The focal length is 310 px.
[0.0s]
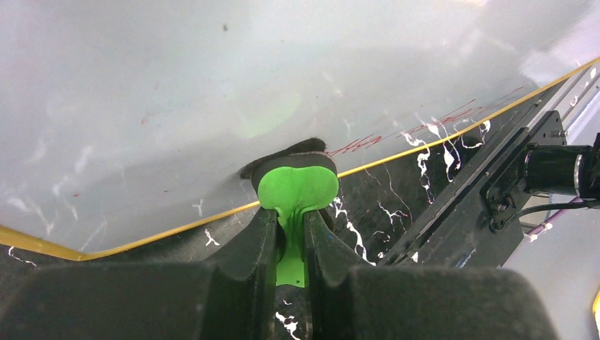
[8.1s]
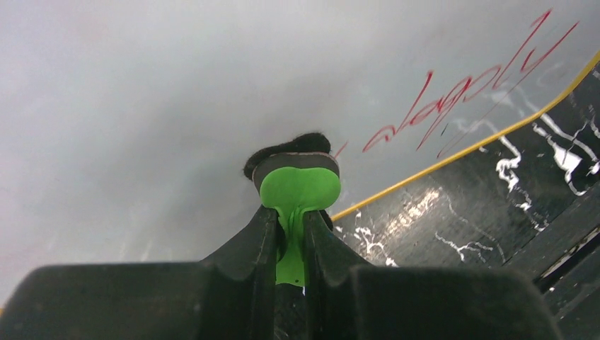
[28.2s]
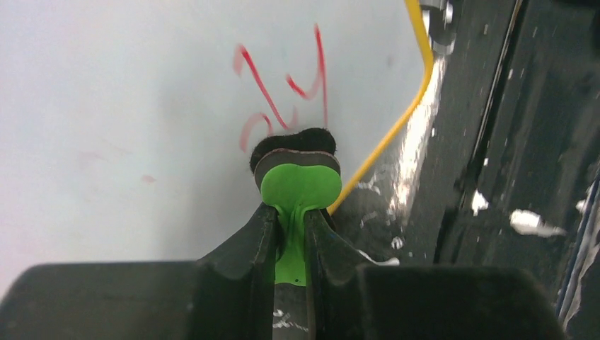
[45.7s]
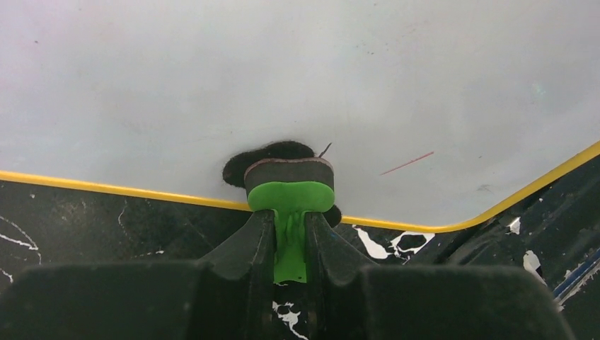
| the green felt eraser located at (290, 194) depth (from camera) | 5.1 inches |
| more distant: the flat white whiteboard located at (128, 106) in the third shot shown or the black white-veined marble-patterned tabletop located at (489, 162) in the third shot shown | the flat white whiteboard |
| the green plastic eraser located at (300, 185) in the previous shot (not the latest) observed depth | 4.8 inches |
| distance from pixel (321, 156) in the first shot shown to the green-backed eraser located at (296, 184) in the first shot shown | 0.7 inches |
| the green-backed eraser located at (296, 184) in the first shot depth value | 4.7 inches |
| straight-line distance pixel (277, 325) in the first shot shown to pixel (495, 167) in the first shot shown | 12.9 inches |
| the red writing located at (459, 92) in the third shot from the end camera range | 5.8 inches |
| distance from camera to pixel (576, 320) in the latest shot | 8.2 inches |
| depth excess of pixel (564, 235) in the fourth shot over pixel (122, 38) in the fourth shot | 4.0 inches |
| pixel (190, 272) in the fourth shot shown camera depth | 1.4 inches |
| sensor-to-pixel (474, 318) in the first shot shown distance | 1.2 inches |
